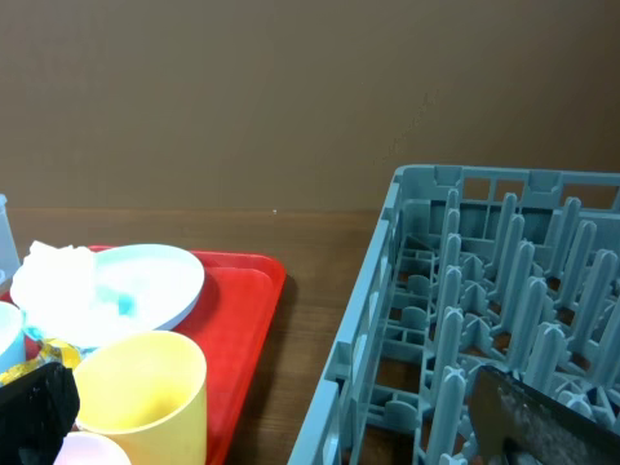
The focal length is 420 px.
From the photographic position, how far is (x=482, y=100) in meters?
0.55

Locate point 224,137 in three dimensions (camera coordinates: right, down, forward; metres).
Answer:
(-0.127, -0.139, 0.605)

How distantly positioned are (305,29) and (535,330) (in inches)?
16.91

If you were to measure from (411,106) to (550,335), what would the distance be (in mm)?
387

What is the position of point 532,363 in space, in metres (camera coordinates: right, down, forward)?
(0.132, 0.078, 0.262)

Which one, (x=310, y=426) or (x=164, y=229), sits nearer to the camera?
(x=310, y=426)

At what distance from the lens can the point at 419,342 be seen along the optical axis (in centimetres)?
36.0

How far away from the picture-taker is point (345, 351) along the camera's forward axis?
22.8cm

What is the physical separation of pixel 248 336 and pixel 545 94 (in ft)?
1.53

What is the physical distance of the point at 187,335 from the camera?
0.38 meters

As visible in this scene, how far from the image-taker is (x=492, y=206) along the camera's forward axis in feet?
1.59

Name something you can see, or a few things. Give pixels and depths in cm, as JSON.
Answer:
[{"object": "grey rack", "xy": [532, 284], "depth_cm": 29.4}, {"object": "yellow cup", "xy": [142, 385], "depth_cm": 26.5}, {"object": "red tray", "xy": [244, 304], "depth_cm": 42.3}]

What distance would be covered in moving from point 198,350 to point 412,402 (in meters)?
0.16

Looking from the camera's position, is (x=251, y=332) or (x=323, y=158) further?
(x=323, y=158)

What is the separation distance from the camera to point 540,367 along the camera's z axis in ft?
0.85

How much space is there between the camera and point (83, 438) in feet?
0.63

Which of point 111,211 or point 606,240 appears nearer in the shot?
point 606,240

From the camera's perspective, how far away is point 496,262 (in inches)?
17.86
